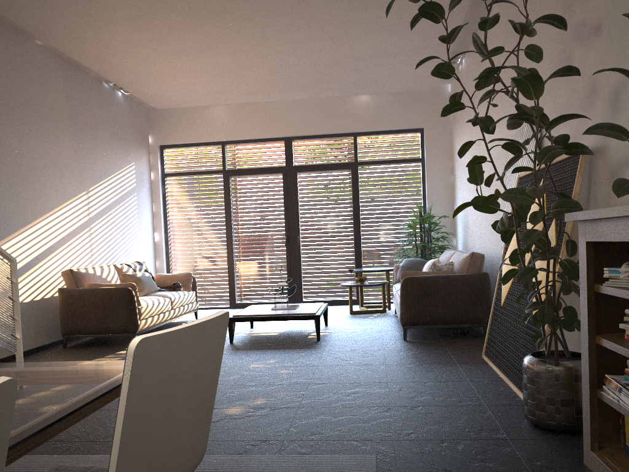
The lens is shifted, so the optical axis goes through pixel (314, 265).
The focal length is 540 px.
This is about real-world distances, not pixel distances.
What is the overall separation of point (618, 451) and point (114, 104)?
792cm

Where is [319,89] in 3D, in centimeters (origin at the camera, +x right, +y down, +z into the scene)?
(8, -269, 830)

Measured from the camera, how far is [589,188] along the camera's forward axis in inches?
134

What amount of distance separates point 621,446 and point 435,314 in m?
3.27

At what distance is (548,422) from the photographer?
9.63 feet

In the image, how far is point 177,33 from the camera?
19.4ft

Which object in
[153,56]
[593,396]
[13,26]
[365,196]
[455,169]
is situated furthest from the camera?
[365,196]

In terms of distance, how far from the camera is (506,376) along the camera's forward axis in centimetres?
407

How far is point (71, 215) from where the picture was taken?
22.6 ft

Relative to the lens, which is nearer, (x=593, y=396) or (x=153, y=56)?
(x=593, y=396)

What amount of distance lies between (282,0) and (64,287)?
395 centimetres

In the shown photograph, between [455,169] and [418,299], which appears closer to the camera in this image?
[418,299]

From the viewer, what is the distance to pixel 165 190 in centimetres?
955

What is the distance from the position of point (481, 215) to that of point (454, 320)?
66.8 inches

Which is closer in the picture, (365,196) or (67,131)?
(67,131)

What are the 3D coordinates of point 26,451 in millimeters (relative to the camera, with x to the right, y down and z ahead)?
(-625, 403, 1181)

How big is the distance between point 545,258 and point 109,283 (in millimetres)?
5278

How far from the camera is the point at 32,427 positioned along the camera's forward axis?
45.9 inches

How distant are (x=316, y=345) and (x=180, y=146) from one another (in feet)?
17.3

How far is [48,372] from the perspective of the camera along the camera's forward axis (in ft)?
5.59

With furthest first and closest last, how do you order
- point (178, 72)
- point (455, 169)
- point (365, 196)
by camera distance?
point (365, 196), point (455, 169), point (178, 72)

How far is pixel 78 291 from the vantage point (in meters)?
6.14

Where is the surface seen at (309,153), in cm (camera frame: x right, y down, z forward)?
(-8, -193, 933)
